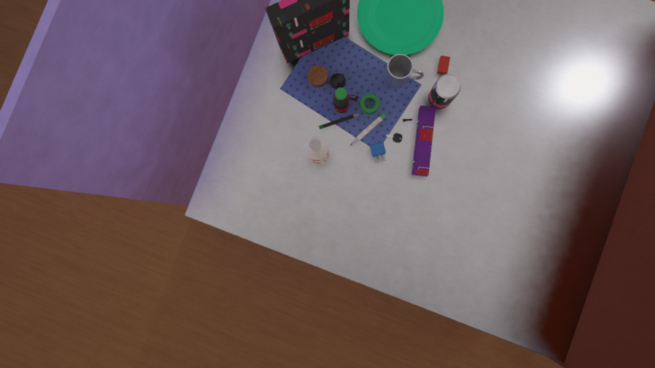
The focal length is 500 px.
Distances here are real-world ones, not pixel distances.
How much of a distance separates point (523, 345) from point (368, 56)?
904 mm

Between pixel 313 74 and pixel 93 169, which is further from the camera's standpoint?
pixel 313 74

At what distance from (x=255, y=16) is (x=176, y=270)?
3.489 feet

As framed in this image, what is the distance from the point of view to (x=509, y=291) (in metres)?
1.37

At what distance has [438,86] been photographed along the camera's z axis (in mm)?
1301

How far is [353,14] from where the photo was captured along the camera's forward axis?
1.45 m

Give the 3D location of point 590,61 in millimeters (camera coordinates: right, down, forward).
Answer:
(738, -344, 1414)

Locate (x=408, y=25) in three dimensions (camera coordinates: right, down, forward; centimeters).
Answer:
(23.1, -45.4, 143.8)

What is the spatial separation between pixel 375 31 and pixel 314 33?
8.06 inches

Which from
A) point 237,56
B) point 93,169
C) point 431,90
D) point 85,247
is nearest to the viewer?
point 93,169

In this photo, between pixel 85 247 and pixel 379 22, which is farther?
pixel 85 247

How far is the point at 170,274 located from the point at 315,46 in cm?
118.1

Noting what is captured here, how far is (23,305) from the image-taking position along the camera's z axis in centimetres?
208.9

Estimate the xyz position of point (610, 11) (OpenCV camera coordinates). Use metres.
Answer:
(0.798, -0.489, 1.424)

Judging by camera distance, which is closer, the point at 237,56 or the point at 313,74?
the point at 313,74

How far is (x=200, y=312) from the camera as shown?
206.0 centimetres

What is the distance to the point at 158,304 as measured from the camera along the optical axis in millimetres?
2069

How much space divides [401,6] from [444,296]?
0.82 metres

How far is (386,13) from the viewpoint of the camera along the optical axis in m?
1.44

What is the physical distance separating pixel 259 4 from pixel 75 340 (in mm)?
1538

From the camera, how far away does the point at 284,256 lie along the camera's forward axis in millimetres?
2066

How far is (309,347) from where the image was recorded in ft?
6.67

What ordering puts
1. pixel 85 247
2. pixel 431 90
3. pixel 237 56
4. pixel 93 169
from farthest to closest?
1. pixel 85 247
2. pixel 237 56
3. pixel 431 90
4. pixel 93 169
